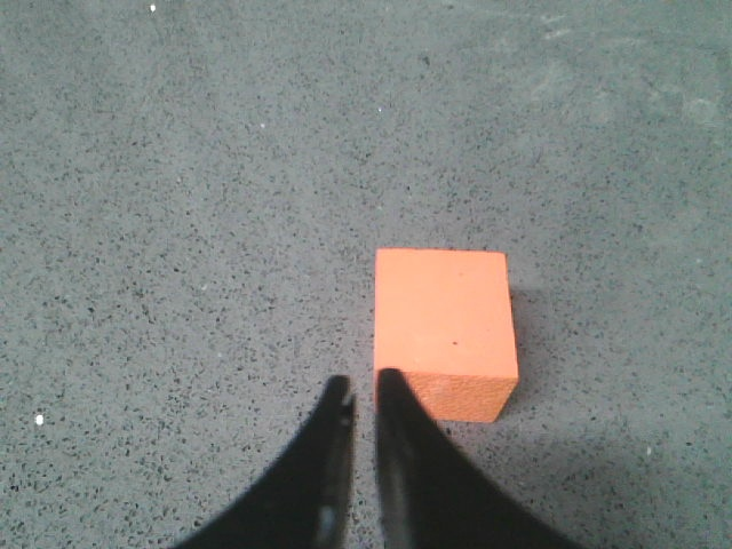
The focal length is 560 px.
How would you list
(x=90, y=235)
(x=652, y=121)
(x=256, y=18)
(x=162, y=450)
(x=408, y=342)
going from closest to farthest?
(x=408, y=342)
(x=162, y=450)
(x=90, y=235)
(x=652, y=121)
(x=256, y=18)

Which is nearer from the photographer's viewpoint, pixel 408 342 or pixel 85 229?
pixel 408 342

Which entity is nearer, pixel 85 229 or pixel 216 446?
pixel 216 446

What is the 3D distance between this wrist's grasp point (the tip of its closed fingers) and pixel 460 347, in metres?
0.126

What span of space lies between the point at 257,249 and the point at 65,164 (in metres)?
0.153

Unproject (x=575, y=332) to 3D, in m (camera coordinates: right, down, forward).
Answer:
(0.116, 0.038, 0.307)

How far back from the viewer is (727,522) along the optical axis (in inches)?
9.98

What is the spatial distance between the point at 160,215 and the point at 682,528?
0.324 m

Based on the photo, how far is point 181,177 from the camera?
1.224ft

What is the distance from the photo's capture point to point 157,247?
341mm

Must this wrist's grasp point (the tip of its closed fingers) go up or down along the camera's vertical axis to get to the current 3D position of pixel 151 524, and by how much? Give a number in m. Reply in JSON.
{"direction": "down", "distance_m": 0.086}

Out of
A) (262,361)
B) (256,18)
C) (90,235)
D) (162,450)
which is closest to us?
(162,450)

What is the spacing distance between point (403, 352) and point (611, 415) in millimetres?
122

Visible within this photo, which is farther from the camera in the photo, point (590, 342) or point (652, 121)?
point (652, 121)

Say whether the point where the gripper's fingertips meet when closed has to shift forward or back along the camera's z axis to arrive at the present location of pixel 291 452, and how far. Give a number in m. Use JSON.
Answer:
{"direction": "back", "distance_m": 0.034}

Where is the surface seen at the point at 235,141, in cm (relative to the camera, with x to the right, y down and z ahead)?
(-8.8, -8.3, 39.3)

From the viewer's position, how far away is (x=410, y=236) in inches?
13.60

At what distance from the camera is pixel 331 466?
0.310 feet

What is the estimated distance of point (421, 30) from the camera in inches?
18.24

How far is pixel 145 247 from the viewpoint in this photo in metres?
0.341

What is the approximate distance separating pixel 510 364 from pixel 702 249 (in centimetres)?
18.2

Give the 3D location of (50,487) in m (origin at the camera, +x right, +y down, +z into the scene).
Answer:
(-0.145, 0.105, 0.264)

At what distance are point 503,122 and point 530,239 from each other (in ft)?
0.337

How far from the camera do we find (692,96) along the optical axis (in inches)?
16.24

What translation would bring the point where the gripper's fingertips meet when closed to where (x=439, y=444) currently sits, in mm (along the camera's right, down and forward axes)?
(9, -4, -31)

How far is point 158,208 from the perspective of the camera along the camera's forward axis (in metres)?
0.359
